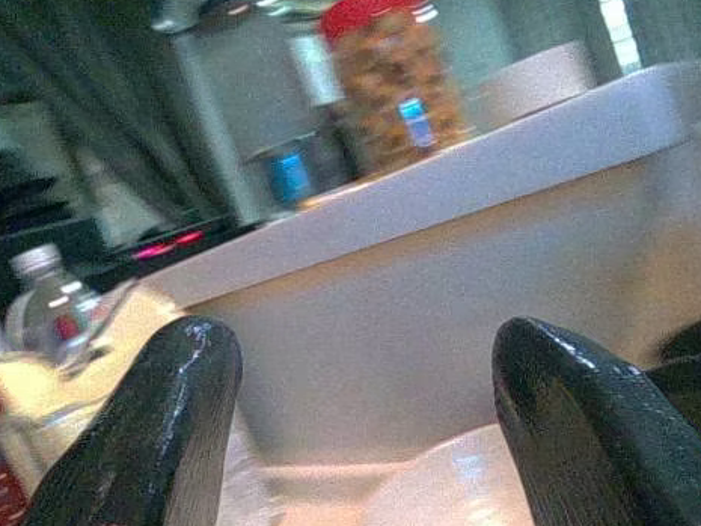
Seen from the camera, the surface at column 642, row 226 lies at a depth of 0.32m.
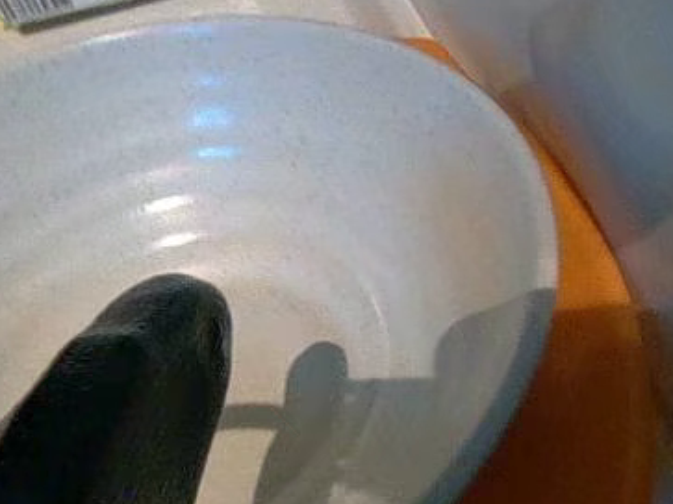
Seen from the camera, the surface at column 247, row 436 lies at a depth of 0.16m.
